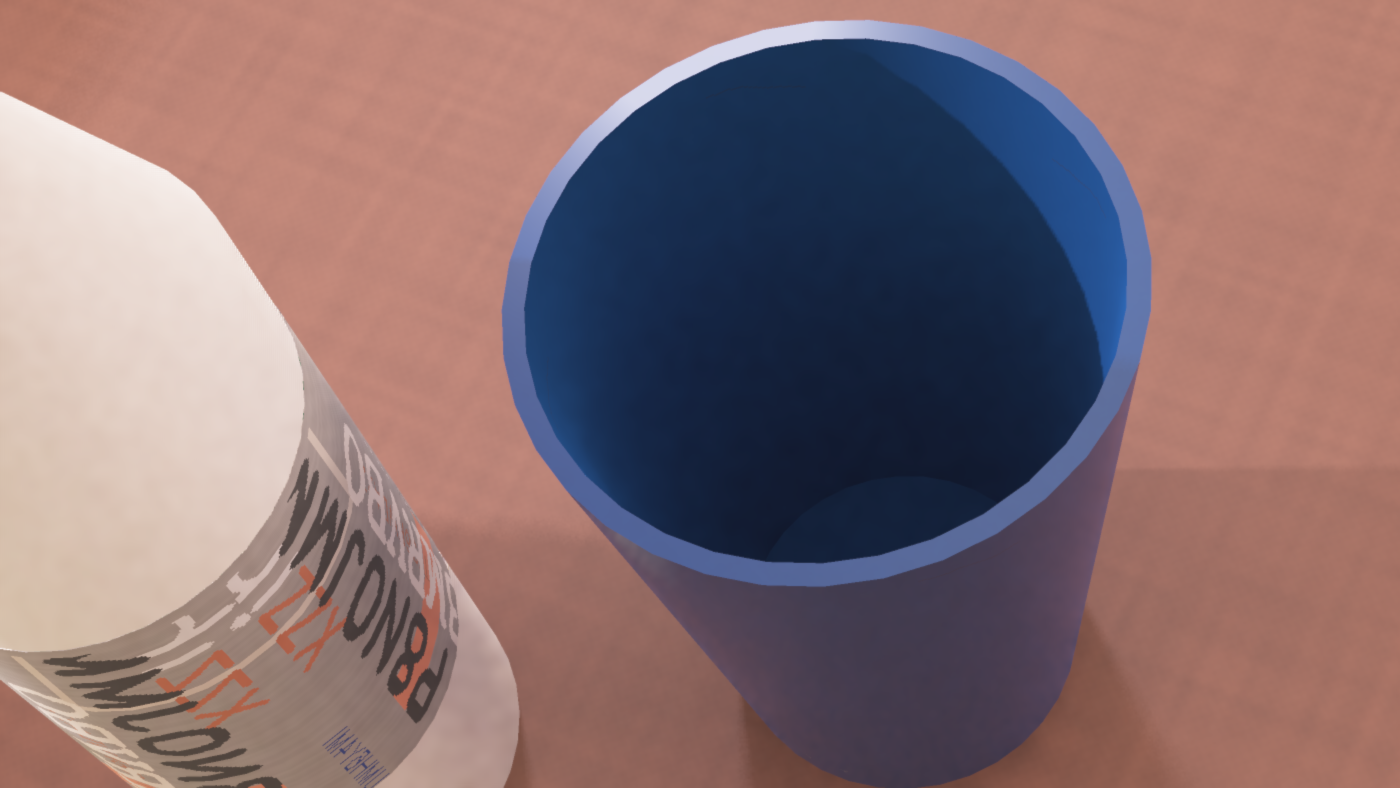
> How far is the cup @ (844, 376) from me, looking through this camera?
37.3 cm
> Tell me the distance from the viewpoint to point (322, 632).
31.1 cm
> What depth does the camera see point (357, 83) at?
46.5 cm
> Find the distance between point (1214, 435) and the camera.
39.6 cm
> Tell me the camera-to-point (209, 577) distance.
28.3 cm
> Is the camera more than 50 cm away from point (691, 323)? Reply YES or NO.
NO
